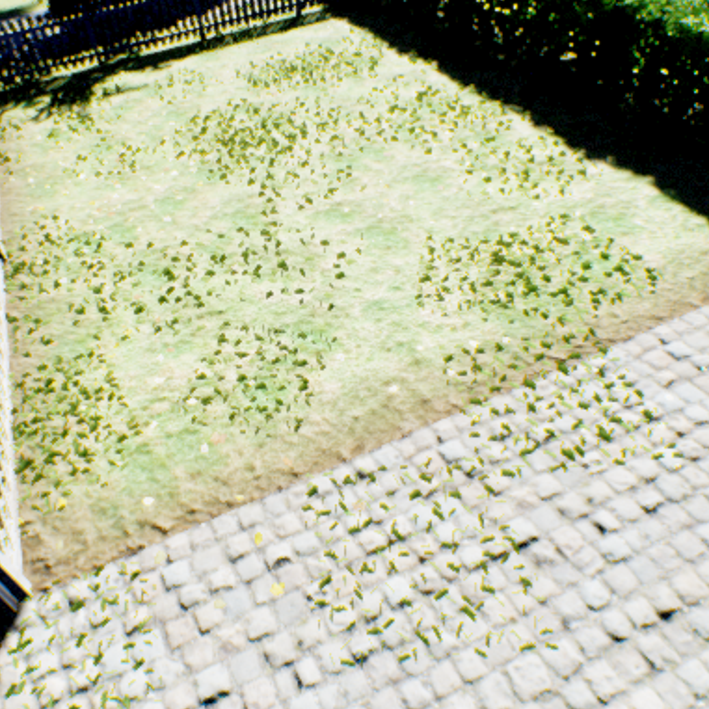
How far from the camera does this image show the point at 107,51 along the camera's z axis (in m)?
12.5

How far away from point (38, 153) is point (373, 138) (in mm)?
5951

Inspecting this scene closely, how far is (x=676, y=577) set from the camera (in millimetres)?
4667

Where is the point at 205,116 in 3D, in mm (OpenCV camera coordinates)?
(-2731, -4355, 10257)

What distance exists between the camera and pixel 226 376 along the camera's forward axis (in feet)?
19.9

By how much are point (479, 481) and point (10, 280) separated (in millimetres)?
6241

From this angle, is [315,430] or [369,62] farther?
[369,62]

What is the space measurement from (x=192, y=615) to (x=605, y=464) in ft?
11.5

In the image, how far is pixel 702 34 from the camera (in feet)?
25.2

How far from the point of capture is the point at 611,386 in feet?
19.1

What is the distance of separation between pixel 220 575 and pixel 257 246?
4262mm

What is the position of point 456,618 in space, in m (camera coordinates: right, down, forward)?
(0.68, 1.83, 4.48)

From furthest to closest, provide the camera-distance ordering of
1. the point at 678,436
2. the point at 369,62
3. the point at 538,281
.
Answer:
the point at 369,62
the point at 538,281
the point at 678,436

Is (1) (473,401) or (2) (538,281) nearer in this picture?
(1) (473,401)

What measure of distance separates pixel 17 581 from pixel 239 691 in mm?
1843

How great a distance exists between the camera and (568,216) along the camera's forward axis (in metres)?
7.59

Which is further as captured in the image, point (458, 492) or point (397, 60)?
point (397, 60)

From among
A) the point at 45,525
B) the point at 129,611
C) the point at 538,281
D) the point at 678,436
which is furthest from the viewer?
the point at 538,281

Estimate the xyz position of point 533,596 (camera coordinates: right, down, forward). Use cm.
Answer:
(123, 169, 458)

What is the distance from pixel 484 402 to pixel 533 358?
77 centimetres

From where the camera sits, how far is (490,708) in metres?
4.12

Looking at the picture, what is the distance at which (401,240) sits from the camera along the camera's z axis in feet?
24.7

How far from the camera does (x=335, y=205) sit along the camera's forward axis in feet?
26.7
